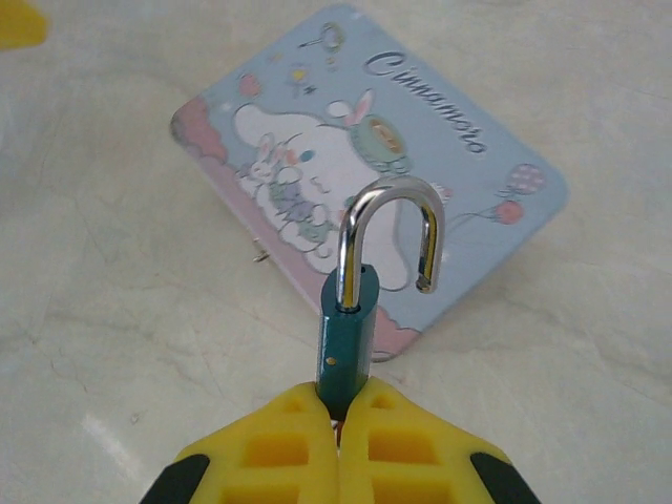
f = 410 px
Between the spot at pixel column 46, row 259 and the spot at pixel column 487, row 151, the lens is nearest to the spot at pixel column 487, row 151.
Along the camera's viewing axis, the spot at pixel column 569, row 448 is 0.224 m out.
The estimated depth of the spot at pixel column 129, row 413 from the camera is 0.248 m.
